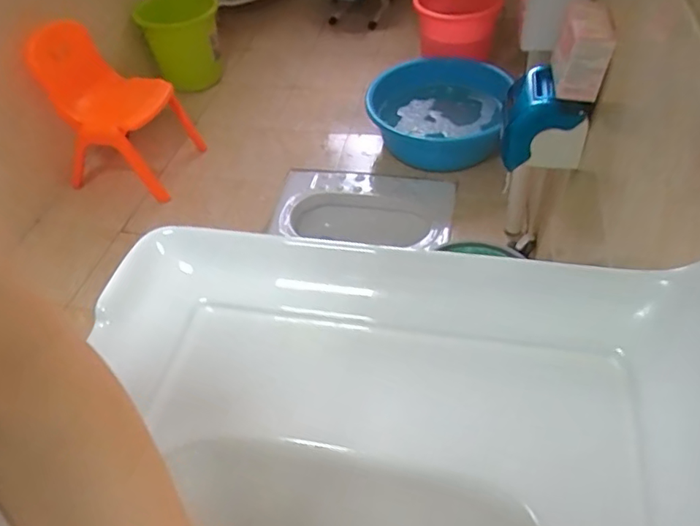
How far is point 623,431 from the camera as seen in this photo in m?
0.373

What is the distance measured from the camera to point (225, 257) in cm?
47.4

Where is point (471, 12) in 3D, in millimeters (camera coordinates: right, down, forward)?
(442, -912, 2018)

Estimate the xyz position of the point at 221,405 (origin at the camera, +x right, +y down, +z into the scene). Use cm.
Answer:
(-9.6, 10.6, 41.4)

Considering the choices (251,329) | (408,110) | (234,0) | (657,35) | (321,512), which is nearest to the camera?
(321,512)

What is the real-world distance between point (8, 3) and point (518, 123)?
1.478m

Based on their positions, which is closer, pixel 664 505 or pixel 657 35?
pixel 664 505

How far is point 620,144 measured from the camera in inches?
32.85

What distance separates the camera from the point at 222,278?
0.470 meters

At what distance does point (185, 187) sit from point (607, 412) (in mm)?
1745

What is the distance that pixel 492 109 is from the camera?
1.839 meters

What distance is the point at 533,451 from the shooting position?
0.381 m

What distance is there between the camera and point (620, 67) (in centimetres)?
81.8

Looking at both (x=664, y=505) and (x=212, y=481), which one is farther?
(x=212, y=481)

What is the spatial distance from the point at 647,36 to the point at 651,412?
56.6 cm

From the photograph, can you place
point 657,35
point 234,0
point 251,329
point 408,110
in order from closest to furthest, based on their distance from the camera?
1. point 251,329
2. point 657,35
3. point 408,110
4. point 234,0

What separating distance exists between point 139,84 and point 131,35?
24.11 inches

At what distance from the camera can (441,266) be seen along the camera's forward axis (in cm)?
45.0

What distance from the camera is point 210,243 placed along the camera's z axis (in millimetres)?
478

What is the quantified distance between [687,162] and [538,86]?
1.597ft

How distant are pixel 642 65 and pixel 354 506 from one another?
683 mm

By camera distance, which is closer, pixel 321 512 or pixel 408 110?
pixel 321 512

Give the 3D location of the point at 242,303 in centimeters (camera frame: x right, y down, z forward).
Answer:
(-9.0, 3.4, 46.4)
